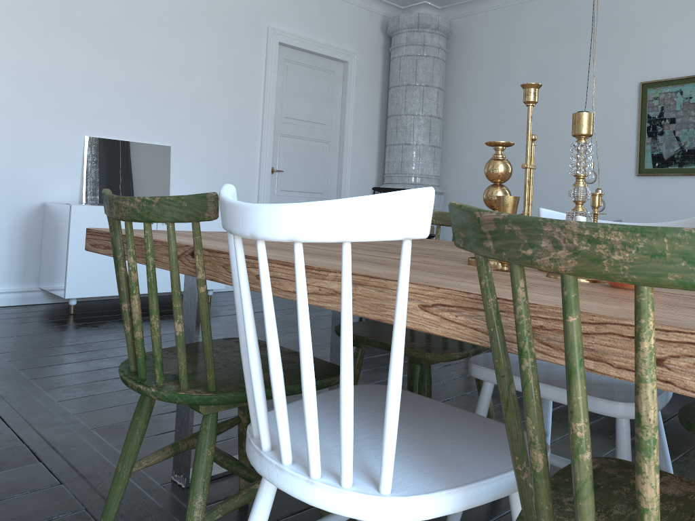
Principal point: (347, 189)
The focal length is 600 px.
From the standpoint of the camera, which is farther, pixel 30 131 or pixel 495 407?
pixel 30 131

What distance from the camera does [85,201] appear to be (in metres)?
4.46

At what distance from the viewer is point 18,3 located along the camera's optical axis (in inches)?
164

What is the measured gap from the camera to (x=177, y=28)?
4998 mm

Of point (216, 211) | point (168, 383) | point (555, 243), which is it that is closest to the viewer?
point (555, 243)

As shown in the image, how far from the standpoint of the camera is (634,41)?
207 inches

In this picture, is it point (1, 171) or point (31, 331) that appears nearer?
point (31, 331)

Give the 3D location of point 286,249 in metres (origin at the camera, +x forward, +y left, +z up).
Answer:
(1.28, 0.13, -0.13)

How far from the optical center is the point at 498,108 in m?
6.21

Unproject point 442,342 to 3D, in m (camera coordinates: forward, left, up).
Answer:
(1.71, -0.27, -0.44)

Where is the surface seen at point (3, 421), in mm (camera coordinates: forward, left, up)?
(2091, 1205, -813)

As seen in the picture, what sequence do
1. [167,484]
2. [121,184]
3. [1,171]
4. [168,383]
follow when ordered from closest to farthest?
[168,383] < [167,484] < [1,171] < [121,184]

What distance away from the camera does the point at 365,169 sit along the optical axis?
21.5 feet

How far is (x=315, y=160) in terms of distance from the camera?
6140 millimetres

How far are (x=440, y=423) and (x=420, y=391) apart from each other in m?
0.58

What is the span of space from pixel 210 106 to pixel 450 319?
15.6 feet

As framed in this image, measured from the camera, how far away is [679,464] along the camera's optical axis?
2030 millimetres

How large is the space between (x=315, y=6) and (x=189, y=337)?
488cm

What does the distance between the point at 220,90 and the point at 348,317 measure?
479 cm

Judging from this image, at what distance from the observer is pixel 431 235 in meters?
4.60

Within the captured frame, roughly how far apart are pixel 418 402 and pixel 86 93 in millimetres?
4104

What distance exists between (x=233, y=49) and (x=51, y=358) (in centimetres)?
326

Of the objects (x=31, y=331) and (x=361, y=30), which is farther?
(x=361, y=30)
